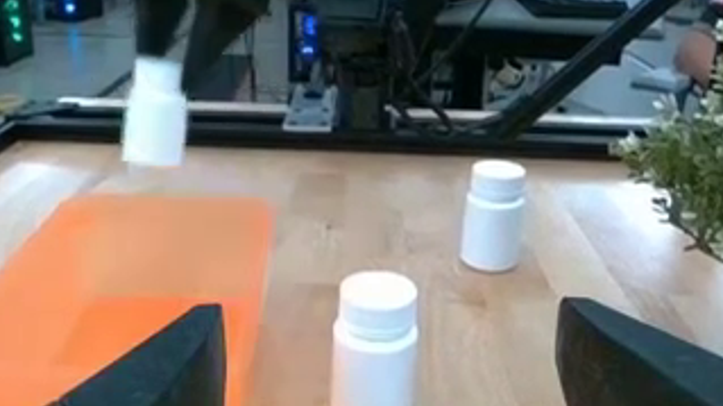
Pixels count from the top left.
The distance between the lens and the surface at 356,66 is 74.0 centimeters.
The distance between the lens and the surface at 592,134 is 79.3 centimeters.
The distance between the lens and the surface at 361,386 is 34.1 centimeters.
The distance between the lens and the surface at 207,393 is 9.0 centimeters.
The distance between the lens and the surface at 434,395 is 38.2 centimeters.
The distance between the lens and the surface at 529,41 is 122.9 centimeters.
